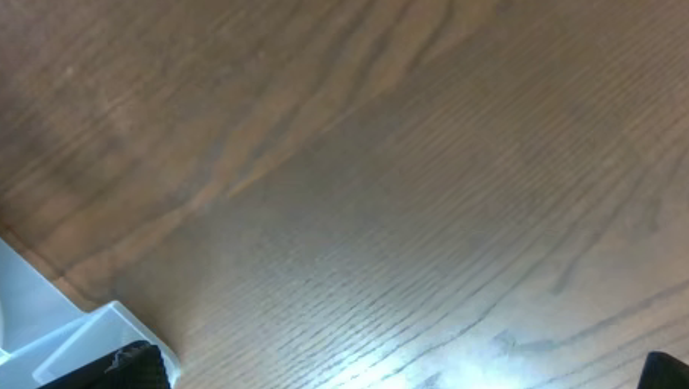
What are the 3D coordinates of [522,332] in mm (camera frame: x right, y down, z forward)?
(124, 96, 329)

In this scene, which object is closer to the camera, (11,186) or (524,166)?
(524,166)

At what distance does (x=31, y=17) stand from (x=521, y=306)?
36.1 cm

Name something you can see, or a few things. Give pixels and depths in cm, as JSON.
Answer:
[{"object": "container", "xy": [5, 333], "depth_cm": 34.0}]

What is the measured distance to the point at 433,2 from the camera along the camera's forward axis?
301mm

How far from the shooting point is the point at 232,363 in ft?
1.133

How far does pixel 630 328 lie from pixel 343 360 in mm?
203

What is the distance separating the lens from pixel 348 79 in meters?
0.312

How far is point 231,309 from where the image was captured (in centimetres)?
33.9

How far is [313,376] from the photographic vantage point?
34.3cm

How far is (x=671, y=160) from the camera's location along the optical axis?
0.305 meters

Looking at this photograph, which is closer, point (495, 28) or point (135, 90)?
point (495, 28)

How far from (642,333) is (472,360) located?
0.400 ft

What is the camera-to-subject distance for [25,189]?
33.6 cm

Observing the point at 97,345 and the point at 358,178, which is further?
the point at 97,345

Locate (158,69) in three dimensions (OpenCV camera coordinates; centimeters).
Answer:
(-11.4, -7.7, 31.9)

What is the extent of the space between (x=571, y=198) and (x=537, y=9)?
0.400 feet

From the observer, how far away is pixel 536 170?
312 millimetres
